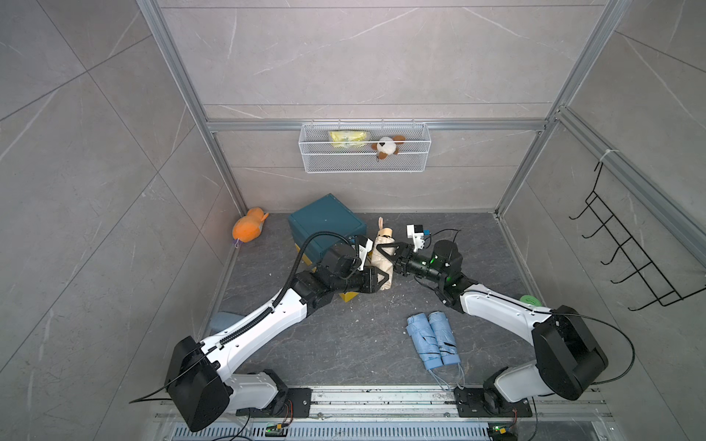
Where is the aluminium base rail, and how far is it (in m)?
(420, 413), 0.746 m
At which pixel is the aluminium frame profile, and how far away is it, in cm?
(619, 162), 67.9 cm
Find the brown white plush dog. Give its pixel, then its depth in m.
(385, 146), 0.870 m
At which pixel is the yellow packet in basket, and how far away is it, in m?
(347, 140), 0.853 m
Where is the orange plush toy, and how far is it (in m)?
(246, 229), 1.076 m
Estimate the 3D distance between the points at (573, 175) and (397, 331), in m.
0.76
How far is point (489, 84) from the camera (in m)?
0.85
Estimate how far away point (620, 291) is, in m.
0.71
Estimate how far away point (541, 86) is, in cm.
85.7
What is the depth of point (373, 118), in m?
0.92
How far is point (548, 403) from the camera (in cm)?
76.5
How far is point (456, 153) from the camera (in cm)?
104.5
